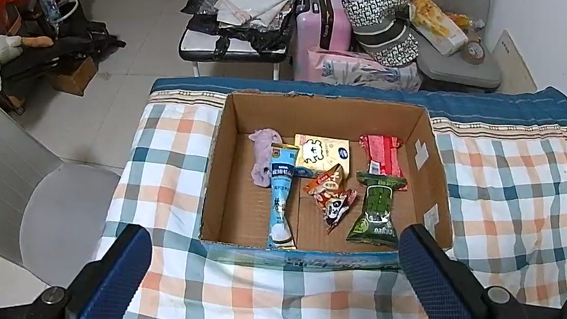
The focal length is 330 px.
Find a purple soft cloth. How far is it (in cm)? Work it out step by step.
Location: (262, 151)
Endpoints: (264, 128), (267, 186)
Size in pixels = √((267 − 264)² + (186 − 128)²) = 58 px
Real size ≈ 9.8 cm
Depth = focal length × real size / size in pixels = 330 × 9.8 / 58 = 55.8 cm
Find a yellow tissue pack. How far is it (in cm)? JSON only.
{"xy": [320, 149], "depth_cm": 52.8}
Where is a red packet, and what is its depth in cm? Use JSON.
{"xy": [381, 151], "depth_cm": 54.2}
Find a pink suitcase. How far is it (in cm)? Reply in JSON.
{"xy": [320, 22], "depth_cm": 122.8}
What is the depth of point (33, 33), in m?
1.550
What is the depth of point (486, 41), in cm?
129.2
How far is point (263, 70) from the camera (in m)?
1.651
